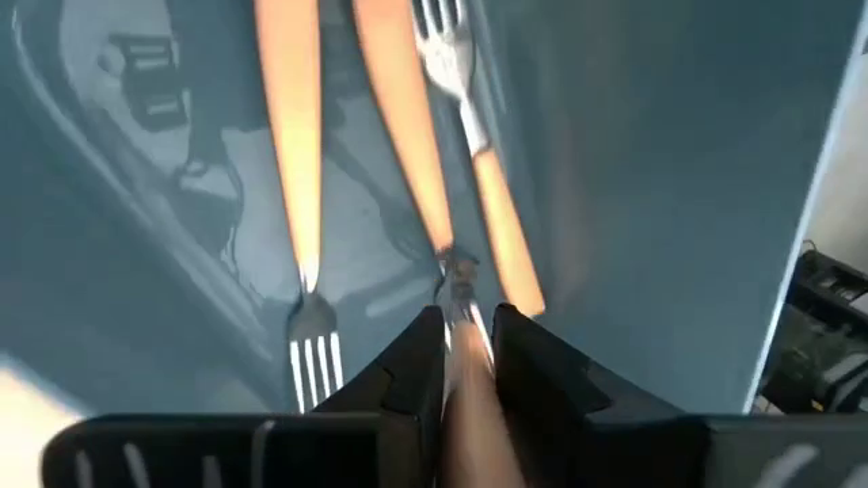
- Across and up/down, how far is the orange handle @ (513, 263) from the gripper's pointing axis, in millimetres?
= 32 right; 33 down
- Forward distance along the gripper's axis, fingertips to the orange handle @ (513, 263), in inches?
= 5
